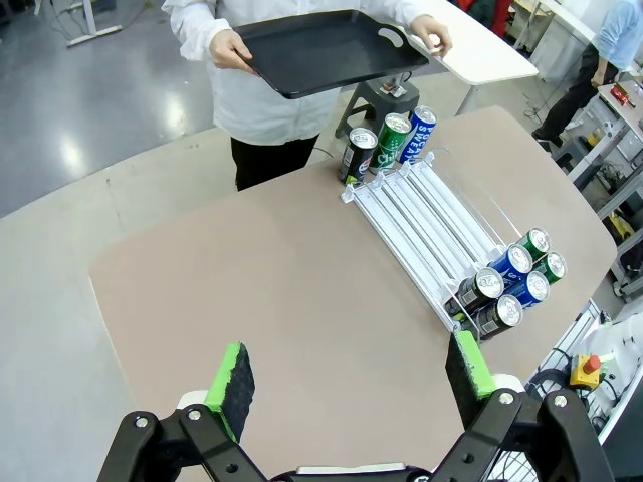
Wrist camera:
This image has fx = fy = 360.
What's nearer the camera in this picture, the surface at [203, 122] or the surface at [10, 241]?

The surface at [10, 241].

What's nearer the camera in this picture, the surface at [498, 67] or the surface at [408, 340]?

The surface at [408, 340].

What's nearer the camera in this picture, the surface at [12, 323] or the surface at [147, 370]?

The surface at [147, 370].

